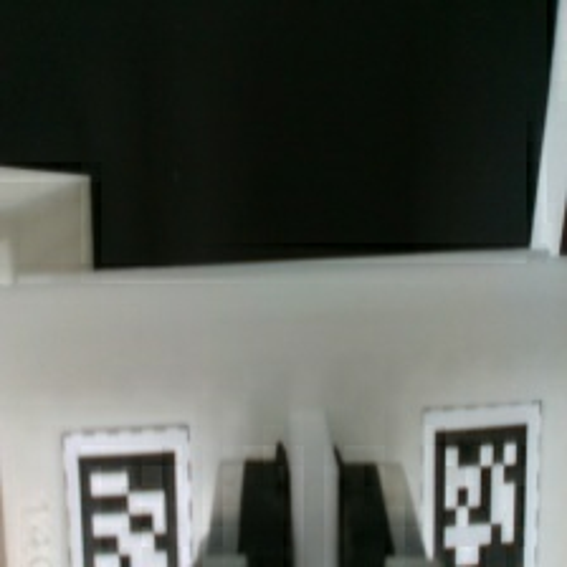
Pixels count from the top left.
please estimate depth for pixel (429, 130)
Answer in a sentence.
The distance from the camera to pixel (429, 130) is 140mm.
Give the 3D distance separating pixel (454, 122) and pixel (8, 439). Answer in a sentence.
Pixel (454, 122) and pixel (8, 439) sit about 137mm from each other.
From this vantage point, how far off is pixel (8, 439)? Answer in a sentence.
From the viewpoint of this photo, pixel (8, 439) is 79mm away.
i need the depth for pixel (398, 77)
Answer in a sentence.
The camera is separated from pixel (398, 77) by 137mm.
